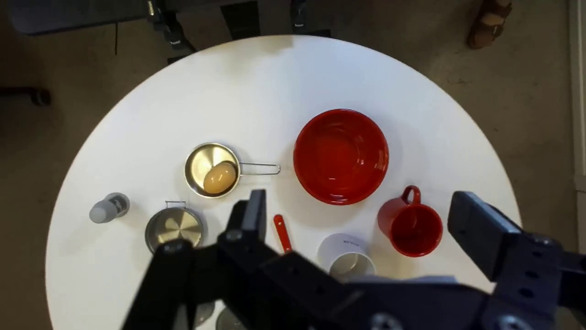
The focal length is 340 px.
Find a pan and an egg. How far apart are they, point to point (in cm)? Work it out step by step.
Pan: pixel (200, 162), depth ≈ 61.0 cm
Egg: pixel (220, 178), depth ≈ 60.6 cm
Offset across the image ≈ 4.7 cm
Depth offset = 61.0 − 60.6 = 0.4 cm
Total distance = √(offset across the image² + depth offset²) = √(4.7² + 0.4²) = 4.7 cm
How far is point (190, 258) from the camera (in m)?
0.103
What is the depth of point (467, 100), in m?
1.335
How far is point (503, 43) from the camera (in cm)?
132.1
